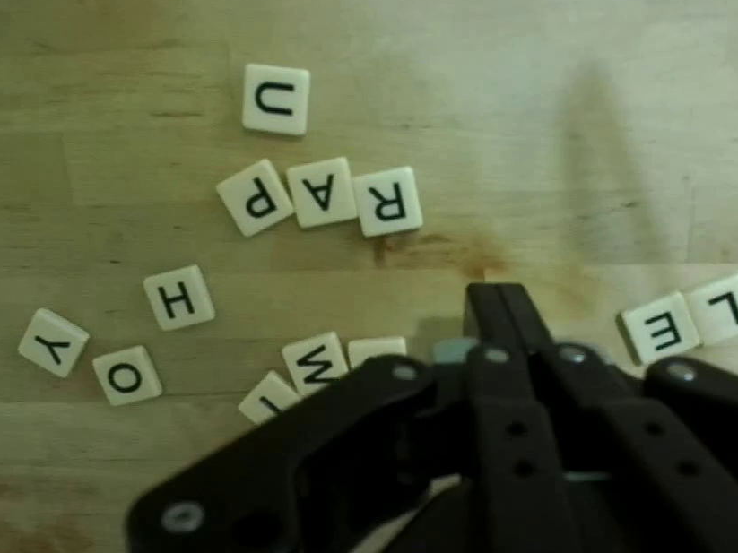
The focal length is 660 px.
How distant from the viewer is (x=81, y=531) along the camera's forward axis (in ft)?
0.823

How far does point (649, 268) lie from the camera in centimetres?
20.0

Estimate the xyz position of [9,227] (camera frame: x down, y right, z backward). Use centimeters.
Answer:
(-1.6, -11.7, -21.6)

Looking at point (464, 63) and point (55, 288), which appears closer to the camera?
point (464, 63)

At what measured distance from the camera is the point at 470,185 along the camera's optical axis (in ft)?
0.648

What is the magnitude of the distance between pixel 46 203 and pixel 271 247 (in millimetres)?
74

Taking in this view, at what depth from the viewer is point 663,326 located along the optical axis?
20.3 centimetres

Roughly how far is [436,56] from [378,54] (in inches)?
0.65

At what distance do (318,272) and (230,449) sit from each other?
114 mm

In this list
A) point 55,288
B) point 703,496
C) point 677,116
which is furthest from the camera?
point 55,288

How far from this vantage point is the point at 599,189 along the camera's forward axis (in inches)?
7.65

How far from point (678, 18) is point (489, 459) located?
0.481 feet

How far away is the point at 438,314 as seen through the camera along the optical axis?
0.692 feet

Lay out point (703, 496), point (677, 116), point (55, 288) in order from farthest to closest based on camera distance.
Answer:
1. point (55, 288)
2. point (677, 116)
3. point (703, 496)

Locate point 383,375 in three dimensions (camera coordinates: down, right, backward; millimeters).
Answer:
(18, 3, -119)

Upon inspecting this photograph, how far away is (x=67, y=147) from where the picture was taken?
0.205 meters

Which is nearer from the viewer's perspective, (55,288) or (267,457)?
(267,457)

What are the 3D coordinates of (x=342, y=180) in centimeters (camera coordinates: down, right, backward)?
(-2.9, -0.8, -19.7)

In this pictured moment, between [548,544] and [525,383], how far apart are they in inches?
1.82

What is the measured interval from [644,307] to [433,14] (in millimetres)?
108

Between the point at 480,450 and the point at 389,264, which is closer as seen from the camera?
the point at 480,450

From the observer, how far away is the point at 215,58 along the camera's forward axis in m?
0.193

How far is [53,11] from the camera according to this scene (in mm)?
193
